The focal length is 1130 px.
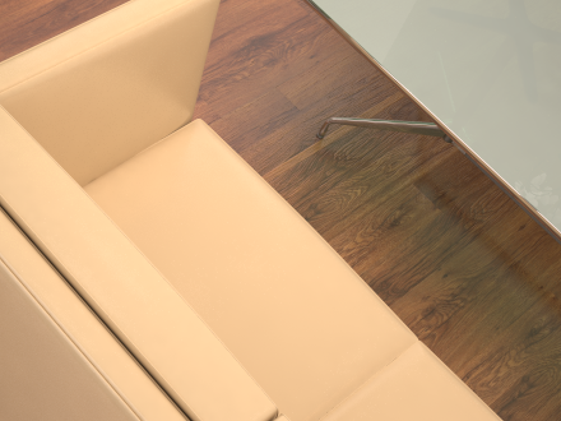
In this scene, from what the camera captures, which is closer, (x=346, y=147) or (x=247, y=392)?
(x=247, y=392)

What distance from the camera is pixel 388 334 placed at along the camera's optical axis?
2.57 m

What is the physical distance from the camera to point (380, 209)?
11.0 ft

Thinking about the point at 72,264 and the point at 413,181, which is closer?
the point at 72,264

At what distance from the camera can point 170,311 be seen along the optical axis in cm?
192

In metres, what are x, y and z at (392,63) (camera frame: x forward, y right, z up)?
(2.87, 0.27, 0.36)

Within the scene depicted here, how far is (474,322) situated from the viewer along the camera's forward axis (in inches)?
126

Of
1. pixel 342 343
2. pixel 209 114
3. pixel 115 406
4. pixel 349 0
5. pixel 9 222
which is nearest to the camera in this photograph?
pixel 115 406

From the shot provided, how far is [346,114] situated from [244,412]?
70.9 inches

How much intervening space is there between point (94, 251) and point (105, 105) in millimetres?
563

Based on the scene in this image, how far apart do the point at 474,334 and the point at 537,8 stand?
0.90 m

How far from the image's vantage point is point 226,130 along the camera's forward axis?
334cm

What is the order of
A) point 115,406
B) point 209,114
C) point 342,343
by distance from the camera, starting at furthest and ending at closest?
point 209,114 > point 342,343 > point 115,406

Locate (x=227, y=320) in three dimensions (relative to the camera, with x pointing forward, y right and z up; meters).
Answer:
(2.45, -0.12, -0.24)

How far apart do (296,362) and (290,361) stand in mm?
15

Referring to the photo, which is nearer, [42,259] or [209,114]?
[42,259]

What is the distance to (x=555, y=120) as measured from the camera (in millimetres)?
2926

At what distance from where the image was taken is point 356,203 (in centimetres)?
333

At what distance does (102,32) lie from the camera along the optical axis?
2.31m

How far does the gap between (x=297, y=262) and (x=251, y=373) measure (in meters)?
0.32

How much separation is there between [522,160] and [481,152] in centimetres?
11

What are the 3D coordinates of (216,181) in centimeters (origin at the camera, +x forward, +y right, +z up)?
(266, -15, 7)

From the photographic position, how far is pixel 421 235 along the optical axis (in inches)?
131
